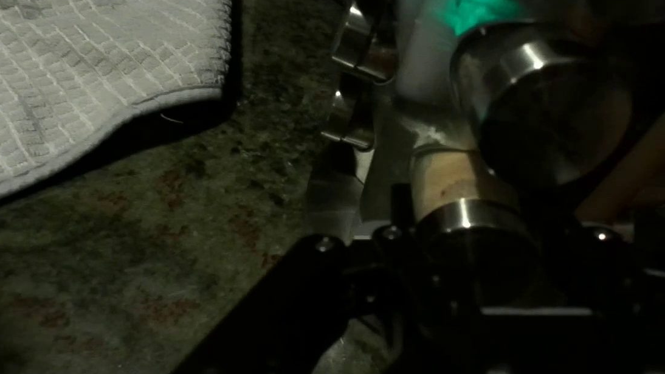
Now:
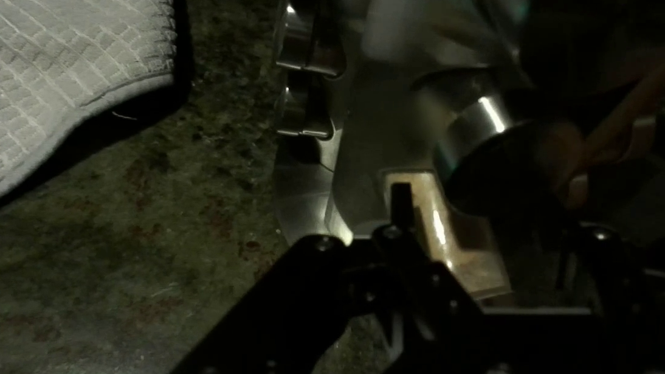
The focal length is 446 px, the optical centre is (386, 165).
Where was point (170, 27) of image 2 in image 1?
[226, 48]
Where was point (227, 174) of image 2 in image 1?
[260, 187]
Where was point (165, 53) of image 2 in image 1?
[217, 69]
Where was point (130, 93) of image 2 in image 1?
[181, 99]
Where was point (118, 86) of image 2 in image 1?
[170, 90]
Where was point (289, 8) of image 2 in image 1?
[352, 9]
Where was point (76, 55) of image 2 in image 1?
[135, 63]
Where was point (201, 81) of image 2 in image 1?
[246, 102]
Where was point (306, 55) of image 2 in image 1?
[360, 54]
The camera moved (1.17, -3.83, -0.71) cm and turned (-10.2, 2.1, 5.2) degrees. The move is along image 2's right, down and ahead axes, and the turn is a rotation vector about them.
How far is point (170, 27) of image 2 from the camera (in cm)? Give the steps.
Match in image 1: (226, 48)
Lens distortion: small
Corrected for the turn = (226, 48) rotated by (10.2, -2.1, -5.2) degrees = (182, -27)
Parallax in y = -27 - 27 = -54 px
Pixels from centre = -27 - 165 = -192 px
Depth = (focal length * move down - pixels from centre * move ahead) / parallax = (446 * (-3.83) - (-192) * (-0.71)) / (-54) = (-1708.18 - 136.32) / (-54) = -1844.5 / (-54) = 34.2 cm
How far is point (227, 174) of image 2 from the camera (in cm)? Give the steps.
Match in image 1: (260, 187)
Lens distortion: small
Corrected for the turn = (260, 187) rotated by (10.2, -2.1, -5.2) degrees = (240, 120)
Parallax in y = 120 - 174 = -54 px
Pixels from centre = 120 - 165 = -45 px
Depth = (focal length * move down - pixels from centre * move ahead) / parallax = (446 * (-3.83) - (-45) * (-0.71)) / (-54) = (-1708.18 - 31.95) / (-54) = -1740.13 / (-54) = 32.2 cm
